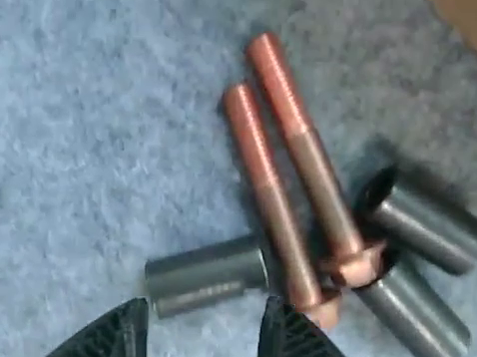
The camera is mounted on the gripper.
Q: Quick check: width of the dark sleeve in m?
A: 0.018
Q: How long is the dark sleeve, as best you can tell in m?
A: 0.039
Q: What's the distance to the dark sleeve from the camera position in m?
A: 0.136
